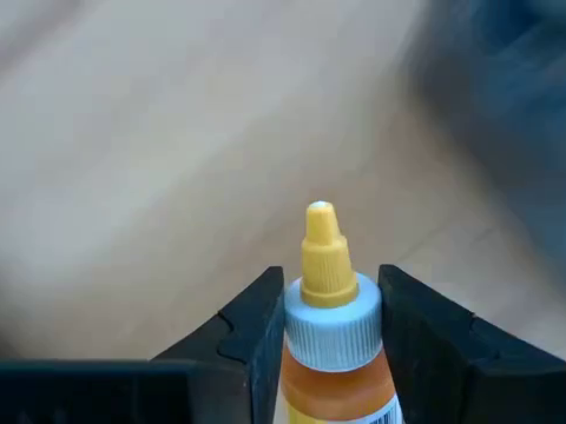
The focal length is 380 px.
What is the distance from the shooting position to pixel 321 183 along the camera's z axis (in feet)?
0.62

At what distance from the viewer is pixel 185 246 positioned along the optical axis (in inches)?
7.63

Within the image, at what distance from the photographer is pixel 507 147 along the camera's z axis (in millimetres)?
185

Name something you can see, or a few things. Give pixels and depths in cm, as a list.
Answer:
- wooden table (139, 153): 19.3 cm
- sharply rendered yellow-capped bottle (329, 318): 8.9 cm

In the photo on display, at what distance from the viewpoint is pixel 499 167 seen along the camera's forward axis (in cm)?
18.5

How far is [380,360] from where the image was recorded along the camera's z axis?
9.5 cm

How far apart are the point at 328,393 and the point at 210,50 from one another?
166 mm

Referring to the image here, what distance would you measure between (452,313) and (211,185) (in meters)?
0.14

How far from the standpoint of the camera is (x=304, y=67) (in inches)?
7.42

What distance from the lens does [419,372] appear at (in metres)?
0.07

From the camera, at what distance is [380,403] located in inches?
3.75

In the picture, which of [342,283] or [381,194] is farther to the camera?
[381,194]

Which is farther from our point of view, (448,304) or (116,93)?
(116,93)

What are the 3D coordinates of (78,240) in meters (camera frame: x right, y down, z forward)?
(-0.106, 0.015, 0.196)

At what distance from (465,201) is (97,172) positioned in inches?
7.29

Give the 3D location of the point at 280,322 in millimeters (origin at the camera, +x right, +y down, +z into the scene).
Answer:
(-1, 25, 88)

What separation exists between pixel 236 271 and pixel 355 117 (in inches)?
3.82
